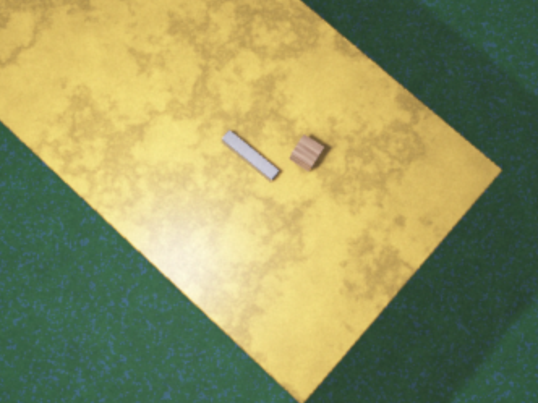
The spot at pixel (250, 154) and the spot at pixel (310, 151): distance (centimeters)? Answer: 9.6 cm
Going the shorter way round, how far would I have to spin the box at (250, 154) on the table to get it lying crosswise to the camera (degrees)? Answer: 40°
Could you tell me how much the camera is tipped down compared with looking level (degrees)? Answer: 80°
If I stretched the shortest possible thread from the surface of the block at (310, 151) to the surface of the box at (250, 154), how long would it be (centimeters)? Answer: 3.1 cm
